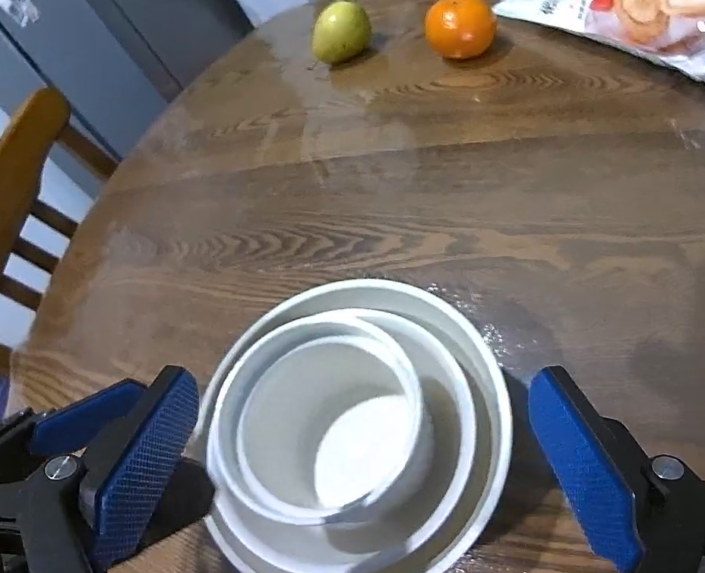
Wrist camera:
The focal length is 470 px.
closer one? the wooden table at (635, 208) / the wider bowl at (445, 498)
Closer: the wider bowl

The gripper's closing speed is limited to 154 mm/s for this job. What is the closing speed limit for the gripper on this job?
154 mm/s

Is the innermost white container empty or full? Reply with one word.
Empty

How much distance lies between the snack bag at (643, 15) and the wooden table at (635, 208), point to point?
roughly 0.144 metres

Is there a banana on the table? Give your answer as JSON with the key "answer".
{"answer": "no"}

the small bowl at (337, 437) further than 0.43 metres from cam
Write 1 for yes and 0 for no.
0

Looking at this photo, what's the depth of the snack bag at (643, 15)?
Roughly 0.233 metres from the viewpoint.

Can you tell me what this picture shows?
A gripper with blue pads is positioned around a nested stack of round white containers on a wooden table, with a green fruit, an orange fruit and a snack bag farther back.

